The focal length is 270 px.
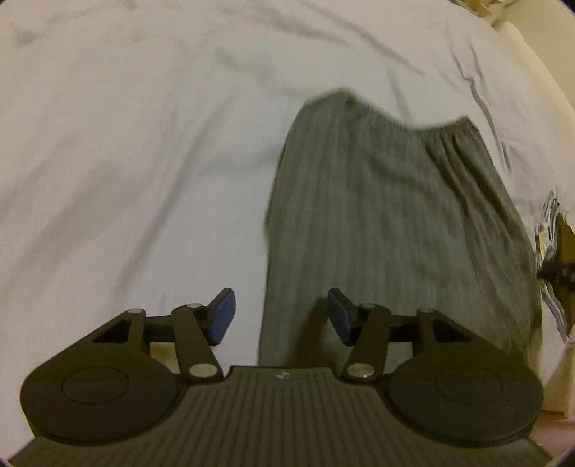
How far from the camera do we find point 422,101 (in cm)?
33.6

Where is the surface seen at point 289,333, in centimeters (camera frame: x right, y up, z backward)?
(0.3, -7.1, -17.0)

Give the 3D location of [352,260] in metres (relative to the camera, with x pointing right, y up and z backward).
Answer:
(0.051, -0.024, -0.198)

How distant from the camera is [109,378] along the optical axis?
0.160ft

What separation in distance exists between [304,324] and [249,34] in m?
0.323

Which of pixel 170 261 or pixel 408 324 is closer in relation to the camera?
pixel 408 324

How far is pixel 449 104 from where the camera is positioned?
369mm

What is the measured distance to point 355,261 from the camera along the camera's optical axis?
7.84 inches

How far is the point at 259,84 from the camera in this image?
0.786ft

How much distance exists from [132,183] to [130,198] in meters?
0.012

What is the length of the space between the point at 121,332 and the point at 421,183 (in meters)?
0.301

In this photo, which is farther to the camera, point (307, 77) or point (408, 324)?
point (307, 77)

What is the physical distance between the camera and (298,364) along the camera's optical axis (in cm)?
16.1

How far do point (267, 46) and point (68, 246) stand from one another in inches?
11.54

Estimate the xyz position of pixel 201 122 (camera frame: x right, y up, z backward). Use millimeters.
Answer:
(-71, 91, -206)

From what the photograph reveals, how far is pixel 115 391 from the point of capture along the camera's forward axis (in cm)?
4.5

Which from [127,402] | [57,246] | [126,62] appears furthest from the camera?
[126,62]

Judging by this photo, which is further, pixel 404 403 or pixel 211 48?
pixel 211 48

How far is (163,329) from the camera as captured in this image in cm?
8.4

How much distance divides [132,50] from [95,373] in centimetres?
29.6

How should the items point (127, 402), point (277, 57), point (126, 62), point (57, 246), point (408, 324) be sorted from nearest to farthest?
point (127, 402) → point (408, 324) → point (57, 246) → point (126, 62) → point (277, 57)

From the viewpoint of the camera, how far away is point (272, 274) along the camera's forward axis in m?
0.186

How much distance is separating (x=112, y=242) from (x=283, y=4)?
15.86 inches
